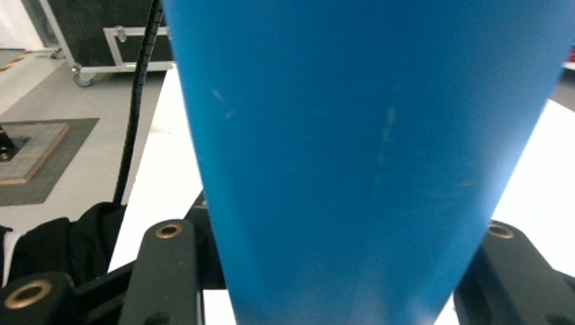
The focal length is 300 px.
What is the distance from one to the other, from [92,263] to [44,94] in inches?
81.01

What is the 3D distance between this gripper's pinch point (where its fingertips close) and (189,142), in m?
0.240

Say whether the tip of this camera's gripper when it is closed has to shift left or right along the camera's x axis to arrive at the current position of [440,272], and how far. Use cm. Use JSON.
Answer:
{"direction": "right", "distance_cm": 2.3}

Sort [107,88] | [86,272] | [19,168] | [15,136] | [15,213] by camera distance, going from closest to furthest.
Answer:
1. [86,272]
2. [15,213]
3. [19,168]
4. [15,136]
5. [107,88]

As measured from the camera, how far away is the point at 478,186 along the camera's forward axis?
0.048m

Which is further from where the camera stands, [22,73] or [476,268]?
[22,73]

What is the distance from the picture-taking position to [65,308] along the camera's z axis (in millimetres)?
58

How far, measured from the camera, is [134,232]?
0.230 metres

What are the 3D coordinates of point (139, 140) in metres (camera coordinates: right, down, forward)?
(-0.760, -0.113, 1.508)

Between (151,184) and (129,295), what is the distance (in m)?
0.233

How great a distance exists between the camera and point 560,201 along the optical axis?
26.5cm

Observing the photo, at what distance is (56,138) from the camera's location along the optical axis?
4.685ft

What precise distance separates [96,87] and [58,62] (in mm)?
495

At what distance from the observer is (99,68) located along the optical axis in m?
1.703

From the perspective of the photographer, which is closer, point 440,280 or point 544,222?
point 440,280

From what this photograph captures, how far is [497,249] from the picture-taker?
0.222 feet

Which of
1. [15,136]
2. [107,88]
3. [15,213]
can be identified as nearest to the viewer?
[15,213]

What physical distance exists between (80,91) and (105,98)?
0.689ft

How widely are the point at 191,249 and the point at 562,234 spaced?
29.8 centimetres

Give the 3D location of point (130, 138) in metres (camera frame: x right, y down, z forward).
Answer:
(-0.156, -0.023, 0.294)

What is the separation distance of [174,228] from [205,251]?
1.1 centimetres

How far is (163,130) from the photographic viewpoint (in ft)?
1.108

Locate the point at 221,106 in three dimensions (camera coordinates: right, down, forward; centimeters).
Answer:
(-0.9, -0.8, 4.1)

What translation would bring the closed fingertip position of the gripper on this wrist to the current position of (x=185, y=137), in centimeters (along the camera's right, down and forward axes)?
(-12.2, -3.4, 21.6)

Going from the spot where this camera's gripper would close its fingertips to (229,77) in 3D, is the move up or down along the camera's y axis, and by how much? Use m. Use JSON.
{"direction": "up", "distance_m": 0.018}

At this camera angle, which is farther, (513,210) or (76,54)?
(76,54)

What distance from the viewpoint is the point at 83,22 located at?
153.9 cm
